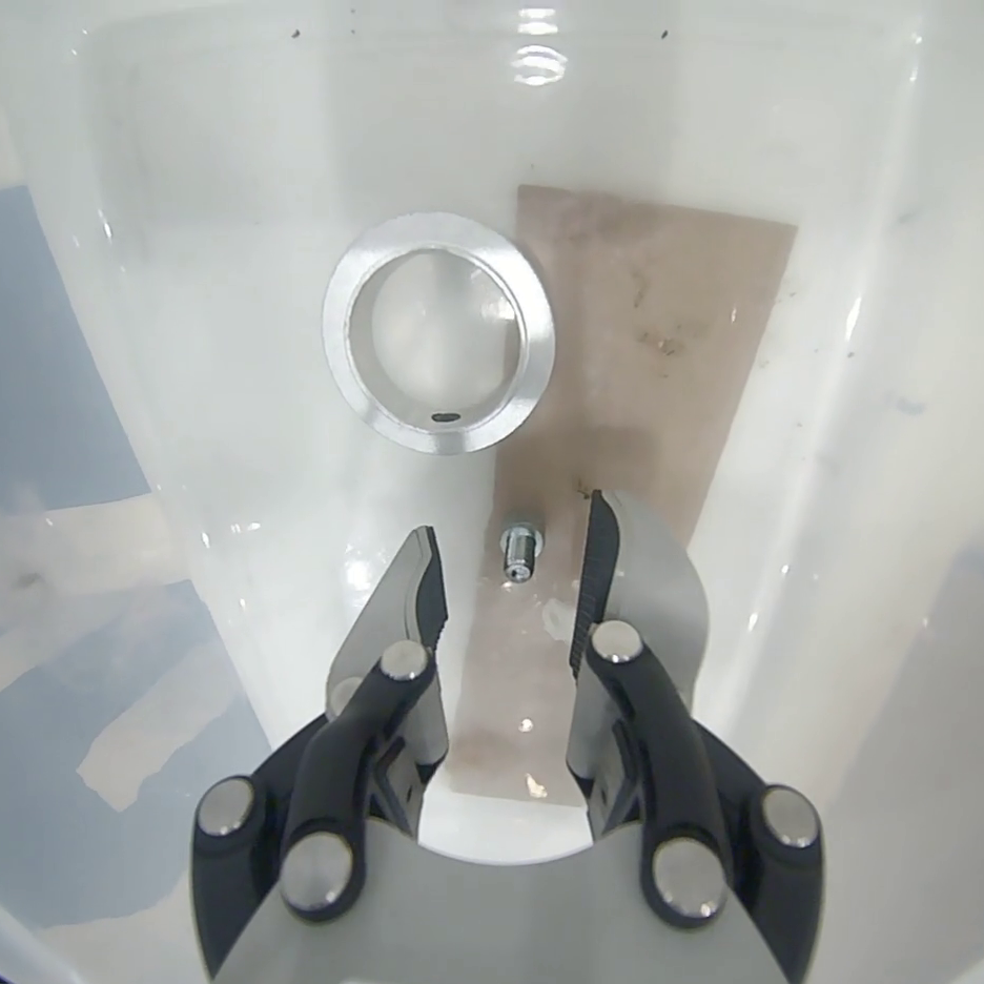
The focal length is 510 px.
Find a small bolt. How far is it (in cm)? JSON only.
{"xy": [521, 552], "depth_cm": 13.6}
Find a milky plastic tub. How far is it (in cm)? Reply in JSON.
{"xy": [861, 313], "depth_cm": 11.3}
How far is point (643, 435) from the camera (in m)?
0.130
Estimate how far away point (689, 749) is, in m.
0.072
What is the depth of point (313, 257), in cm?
11.0
